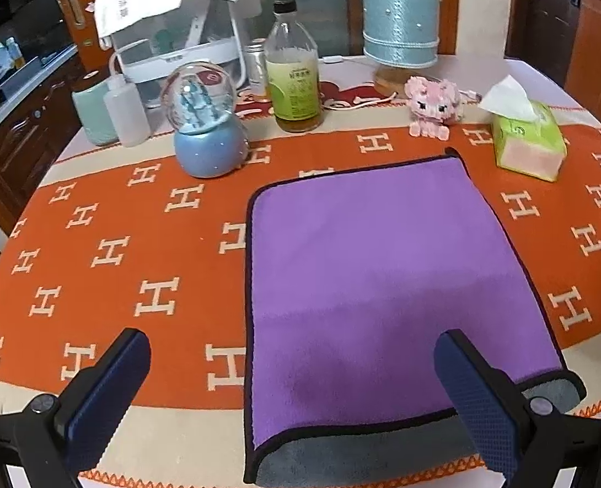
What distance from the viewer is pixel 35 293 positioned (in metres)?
0.348

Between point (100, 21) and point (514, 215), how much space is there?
28.85 inches

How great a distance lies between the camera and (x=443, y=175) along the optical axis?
395 millimetres

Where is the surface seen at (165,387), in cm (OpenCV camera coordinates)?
(-12.1, 13.1, 27.1)

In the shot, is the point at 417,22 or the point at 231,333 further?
the point at 417,22

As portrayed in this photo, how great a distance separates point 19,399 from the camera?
252mm

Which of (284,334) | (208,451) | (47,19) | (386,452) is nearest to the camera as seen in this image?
(386,452)

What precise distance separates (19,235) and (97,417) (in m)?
0.551

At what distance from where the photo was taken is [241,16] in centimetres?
54.1

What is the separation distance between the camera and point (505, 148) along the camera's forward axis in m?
0.384

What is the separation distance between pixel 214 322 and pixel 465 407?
26.1cm

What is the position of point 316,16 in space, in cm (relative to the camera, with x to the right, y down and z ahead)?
(4.3, -53.3, 66.8)

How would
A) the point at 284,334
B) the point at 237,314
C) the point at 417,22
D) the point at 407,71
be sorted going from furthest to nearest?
the point at 407,71 → the point at 417,22 → the point at 237,314 → the point at 284,334

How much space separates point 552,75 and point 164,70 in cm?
319.3

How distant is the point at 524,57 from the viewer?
2.435 metres

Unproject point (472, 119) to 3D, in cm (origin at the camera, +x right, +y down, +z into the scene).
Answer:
(28.9, -20.4, 48.8)

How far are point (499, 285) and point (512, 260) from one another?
0.129 feet

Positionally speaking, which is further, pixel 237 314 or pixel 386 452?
pixel 237 314

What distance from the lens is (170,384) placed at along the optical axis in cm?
27.2

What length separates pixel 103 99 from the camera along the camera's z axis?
0.480 m

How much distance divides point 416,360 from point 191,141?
354 mm

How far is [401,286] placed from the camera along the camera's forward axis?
0.310m
